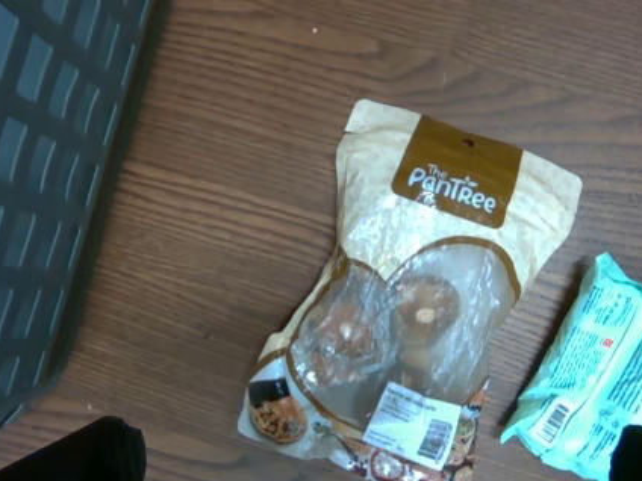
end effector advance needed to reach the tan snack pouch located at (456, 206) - 20.4 centimetres
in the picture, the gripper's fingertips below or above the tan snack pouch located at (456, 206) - Below
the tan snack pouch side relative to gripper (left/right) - Right
